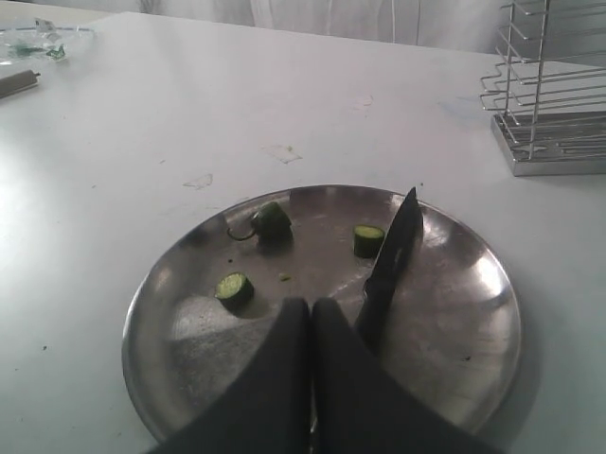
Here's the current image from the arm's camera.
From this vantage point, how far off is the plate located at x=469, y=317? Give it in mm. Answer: About 320 millimetres.
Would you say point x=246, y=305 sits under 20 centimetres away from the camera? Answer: no
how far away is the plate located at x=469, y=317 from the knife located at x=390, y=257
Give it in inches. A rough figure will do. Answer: They're about 3 inches apart.
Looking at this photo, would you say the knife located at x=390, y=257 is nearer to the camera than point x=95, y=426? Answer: no
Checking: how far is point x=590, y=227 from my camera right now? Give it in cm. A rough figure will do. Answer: Estimated at 40 centimetres.
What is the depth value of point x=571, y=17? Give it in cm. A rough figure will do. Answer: Approximately 69 centimetres.
